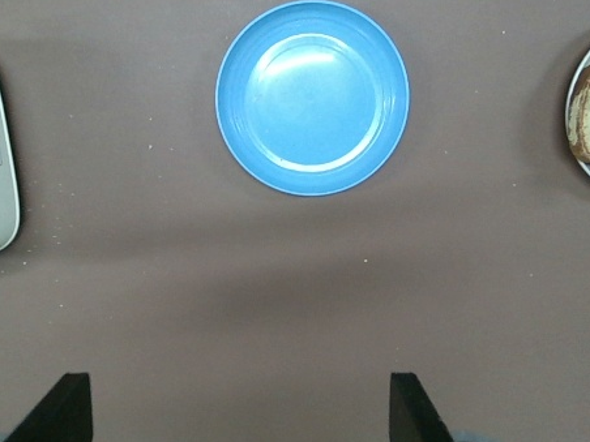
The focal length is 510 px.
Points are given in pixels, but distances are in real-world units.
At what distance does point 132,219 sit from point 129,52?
0.594ft

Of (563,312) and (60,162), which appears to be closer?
(60,162)

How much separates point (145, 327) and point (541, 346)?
0.46m

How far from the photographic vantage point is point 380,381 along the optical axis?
616 millimetres

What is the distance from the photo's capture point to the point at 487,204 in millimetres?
570

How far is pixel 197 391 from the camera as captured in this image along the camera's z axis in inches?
24.03

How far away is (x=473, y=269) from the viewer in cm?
58.8

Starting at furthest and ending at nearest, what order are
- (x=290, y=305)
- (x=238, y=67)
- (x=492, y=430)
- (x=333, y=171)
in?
(x=492, y=430), (x=290, y=305), (x=333, y=171), (x=238, y=67)

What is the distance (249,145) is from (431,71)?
20.8cm

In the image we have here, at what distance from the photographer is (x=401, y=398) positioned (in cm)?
13.8

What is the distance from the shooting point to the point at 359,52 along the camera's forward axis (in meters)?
0.52

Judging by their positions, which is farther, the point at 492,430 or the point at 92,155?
the point at 492,430

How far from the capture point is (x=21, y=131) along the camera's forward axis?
1.738 ft

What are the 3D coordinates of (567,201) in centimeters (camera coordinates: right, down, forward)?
(30.3, -2.3, 57.4)

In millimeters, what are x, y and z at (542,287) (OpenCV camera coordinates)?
(284, 76, 596)

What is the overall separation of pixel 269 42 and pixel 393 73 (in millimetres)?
131

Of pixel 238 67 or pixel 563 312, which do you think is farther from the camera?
pixel 563 312

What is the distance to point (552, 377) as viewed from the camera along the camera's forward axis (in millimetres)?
623

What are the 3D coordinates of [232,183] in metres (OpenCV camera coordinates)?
(-0.069, -0.042, 0.554)

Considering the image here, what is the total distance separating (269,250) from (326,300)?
0.09 metres

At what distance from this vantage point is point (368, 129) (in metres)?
0.54

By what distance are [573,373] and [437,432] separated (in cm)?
60.0

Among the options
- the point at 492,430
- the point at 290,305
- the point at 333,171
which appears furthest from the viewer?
the point at 492,430
